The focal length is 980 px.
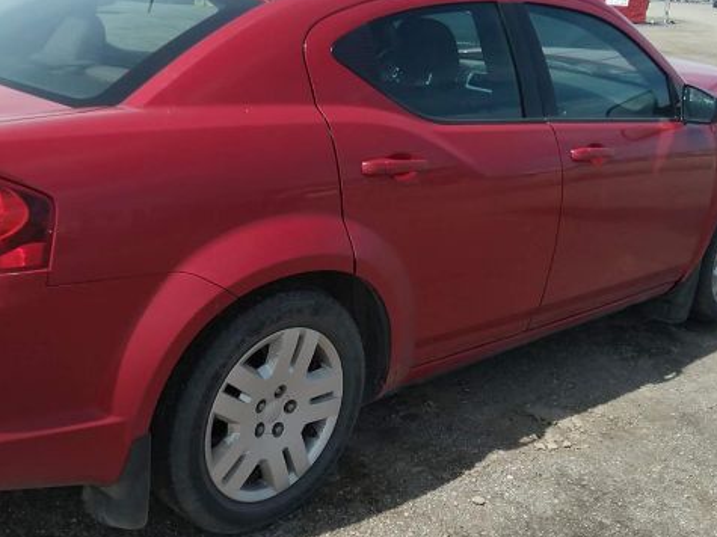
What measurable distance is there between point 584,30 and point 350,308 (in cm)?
164

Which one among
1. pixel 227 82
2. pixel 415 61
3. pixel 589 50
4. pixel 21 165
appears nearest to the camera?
pixel 21 165

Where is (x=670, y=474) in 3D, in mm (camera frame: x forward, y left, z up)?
(3555, -1072, -712)

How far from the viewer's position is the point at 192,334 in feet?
8.06

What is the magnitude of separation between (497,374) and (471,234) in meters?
1.16

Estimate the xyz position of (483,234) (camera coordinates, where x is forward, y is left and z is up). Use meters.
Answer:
(3.30, -0.41, 0.11)

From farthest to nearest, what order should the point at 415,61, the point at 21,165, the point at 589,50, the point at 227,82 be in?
the point at 589,50 → the point at 415,61 → the point at 227,82 → the point at 21,165

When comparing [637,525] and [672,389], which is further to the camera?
[672,389]

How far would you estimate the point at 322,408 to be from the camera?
2956 millimetres

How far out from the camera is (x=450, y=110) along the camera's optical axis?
324 centimetres

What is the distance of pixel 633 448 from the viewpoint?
3708 mm

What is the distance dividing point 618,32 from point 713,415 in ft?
5.17

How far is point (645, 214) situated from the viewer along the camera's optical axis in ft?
13.4

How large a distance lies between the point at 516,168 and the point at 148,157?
146 cm

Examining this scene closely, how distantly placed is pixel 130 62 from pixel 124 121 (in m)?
0.37

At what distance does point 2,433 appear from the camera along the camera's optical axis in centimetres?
222

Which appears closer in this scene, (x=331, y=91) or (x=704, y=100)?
(x=331, y=91)

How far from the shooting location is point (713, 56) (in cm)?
2095

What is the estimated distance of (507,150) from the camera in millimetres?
3355

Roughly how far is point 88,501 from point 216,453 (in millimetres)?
372

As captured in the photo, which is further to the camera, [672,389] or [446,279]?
[672,389]

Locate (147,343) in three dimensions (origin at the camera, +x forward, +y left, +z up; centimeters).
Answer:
(238, 52, -18)

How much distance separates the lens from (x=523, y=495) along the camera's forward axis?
3.31 m
